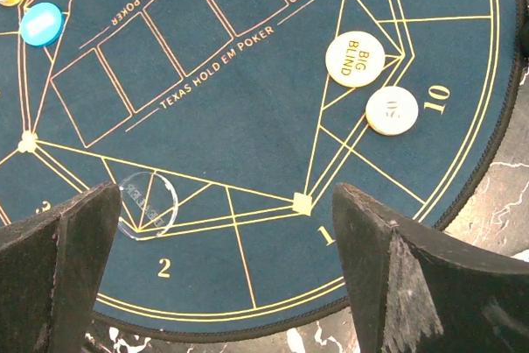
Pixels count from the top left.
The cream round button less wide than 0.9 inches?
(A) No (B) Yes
(A)
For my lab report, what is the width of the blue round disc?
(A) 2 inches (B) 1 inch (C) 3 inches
(A)
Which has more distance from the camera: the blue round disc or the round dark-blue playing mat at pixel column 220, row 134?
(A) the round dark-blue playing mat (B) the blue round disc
(B)
